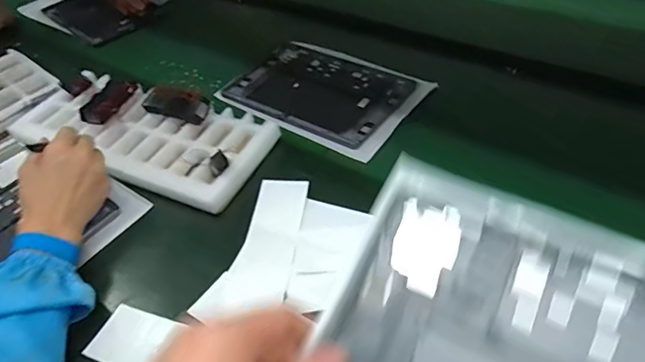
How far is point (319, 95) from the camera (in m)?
0.713
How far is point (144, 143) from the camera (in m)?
0.608
